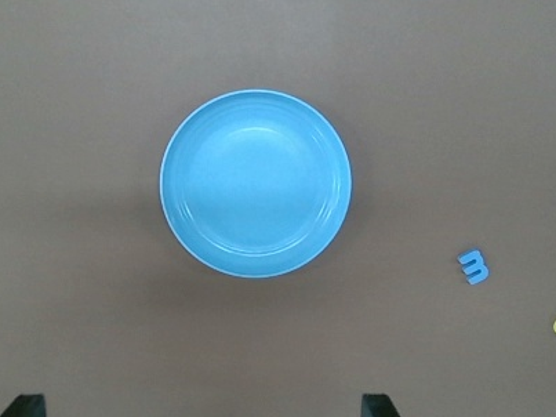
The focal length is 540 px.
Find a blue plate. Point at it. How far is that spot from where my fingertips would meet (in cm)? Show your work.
Where the fingertips would meet: pixel (205, 405), depth ≈ 16.4 cm
Blue plate: pixel (254, 166), depth ≈ 56.7 cm
Forward = object depth − fingertip depth = 56.7 − 16.4 = 40.3 cm
Right of the fingertips ≈ 2.7 cm
Down from the fingertips ≈ -10.1 cm
Straight-line distance = √(forward² + right² + down²) = √(40.3² + 2.7² + (-10.1)²) = 41.6 cm
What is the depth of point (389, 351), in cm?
61.6
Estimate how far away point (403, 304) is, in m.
0.605
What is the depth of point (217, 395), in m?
0.625
